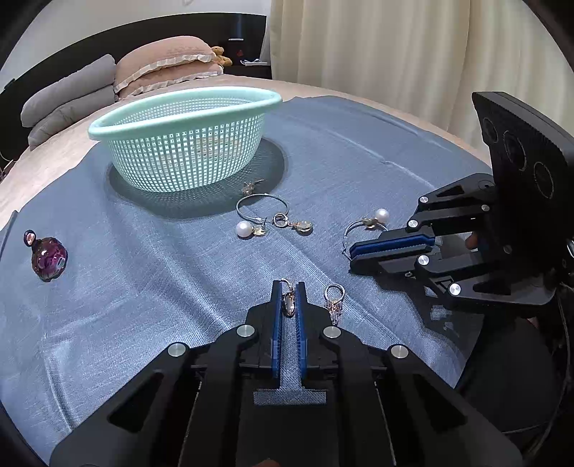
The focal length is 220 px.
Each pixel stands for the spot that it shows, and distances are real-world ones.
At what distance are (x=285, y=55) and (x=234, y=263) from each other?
5.651 ft

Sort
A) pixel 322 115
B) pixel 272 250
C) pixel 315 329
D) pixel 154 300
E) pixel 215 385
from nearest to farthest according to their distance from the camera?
1. pixel 215 385
2. pixel 315 329
3. pixel 154 300
4. pixel 272 250
5. pixel 322 115

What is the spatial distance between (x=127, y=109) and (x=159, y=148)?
0.15 meters

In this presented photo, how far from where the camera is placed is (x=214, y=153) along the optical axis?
0.522ft

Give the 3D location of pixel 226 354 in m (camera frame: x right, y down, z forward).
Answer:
(-0.020, 0.039, 0.063)

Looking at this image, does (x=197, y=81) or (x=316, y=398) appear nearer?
(x=316, y=398)

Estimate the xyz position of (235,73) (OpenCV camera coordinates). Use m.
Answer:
(-0.382, -1.192, 1.302)

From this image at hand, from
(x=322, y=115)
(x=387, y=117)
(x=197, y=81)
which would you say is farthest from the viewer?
(x=197, y=81)

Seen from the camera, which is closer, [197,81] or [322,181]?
[322,181]

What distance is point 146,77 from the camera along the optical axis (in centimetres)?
82.2

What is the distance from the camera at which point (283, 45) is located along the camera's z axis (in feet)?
3.89

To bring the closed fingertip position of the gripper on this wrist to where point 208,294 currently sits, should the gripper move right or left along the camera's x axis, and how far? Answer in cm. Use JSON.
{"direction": "left", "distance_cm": 4.3}

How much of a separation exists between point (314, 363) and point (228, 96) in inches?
11.88

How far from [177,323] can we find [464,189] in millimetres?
204

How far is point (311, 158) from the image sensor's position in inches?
9.64

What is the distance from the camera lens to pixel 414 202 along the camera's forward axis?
0.665 ft

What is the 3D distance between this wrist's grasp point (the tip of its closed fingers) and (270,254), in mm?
26

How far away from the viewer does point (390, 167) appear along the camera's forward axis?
0.25 metres

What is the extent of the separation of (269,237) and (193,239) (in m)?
0.05

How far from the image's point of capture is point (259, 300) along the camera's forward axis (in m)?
0.12

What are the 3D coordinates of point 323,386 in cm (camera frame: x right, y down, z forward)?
(1.7, 7.3, 8.6)

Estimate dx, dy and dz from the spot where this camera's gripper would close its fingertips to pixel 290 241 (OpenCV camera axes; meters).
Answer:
(0.003, -0.029, 0.020)

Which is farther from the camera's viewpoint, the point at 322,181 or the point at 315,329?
the point at 322,181

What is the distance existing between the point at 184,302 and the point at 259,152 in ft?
0.63

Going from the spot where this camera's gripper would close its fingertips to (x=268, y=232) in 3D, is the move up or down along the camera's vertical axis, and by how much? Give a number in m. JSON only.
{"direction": "up", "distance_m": 0.036}

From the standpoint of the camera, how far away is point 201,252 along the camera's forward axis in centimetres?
13.6

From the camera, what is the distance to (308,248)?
14.8 cm
